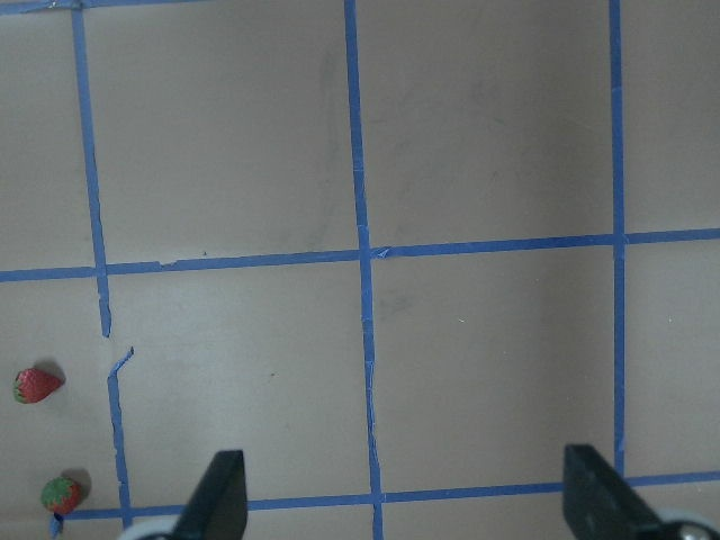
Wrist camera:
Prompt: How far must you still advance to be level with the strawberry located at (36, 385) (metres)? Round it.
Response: Around 0.30 m forward.

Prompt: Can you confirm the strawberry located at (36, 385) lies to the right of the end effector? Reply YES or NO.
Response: NO

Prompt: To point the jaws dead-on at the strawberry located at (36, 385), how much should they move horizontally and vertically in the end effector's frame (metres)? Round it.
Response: It's 0.31 m left and 0.08 m down.

